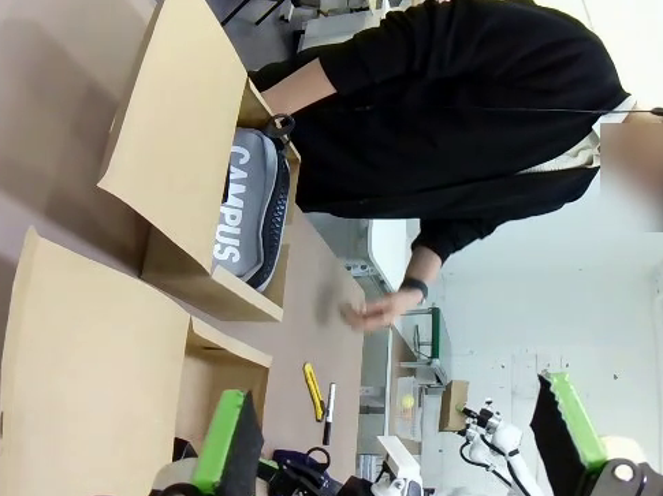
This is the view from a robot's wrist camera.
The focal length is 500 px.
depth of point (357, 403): 119.9 centimetres.
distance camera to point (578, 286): 359.9 centimetres.
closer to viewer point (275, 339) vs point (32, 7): Point (32, 7).
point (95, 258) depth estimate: 42.4 centimetres.
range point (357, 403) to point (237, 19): 190.7 centimetres.
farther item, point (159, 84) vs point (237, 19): Point (237, 19).
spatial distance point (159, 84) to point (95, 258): 17.3 centimetres.
